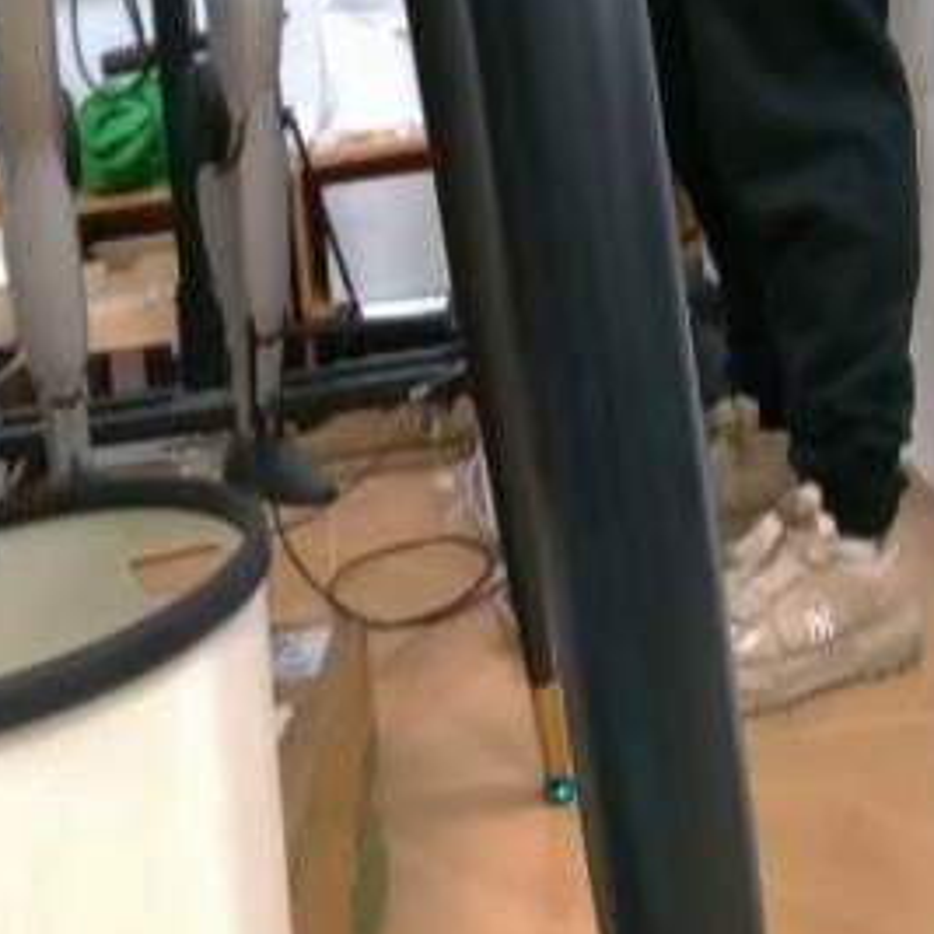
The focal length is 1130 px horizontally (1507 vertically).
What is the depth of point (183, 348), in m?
2.005
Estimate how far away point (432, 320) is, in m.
2.236
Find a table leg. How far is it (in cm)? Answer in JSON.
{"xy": [620, 306], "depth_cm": 30.5}
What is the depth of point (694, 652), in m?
0.317
